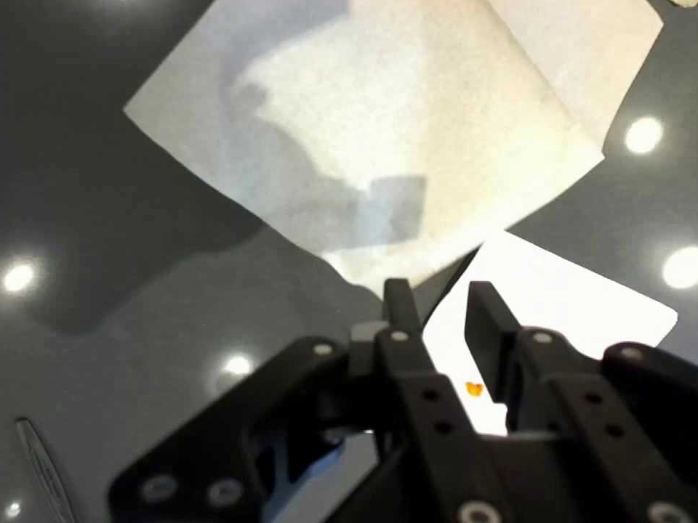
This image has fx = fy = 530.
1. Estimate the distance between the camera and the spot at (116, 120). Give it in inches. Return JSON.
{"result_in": 10.4}
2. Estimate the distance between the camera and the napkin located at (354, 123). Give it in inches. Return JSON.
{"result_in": 10.7}
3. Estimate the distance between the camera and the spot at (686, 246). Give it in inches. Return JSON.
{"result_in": 12.8}
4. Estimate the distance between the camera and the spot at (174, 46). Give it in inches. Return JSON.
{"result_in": 9.9}
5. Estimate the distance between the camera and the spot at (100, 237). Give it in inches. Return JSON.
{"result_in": 11.3}
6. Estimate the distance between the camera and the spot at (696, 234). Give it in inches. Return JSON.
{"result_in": 12.7}
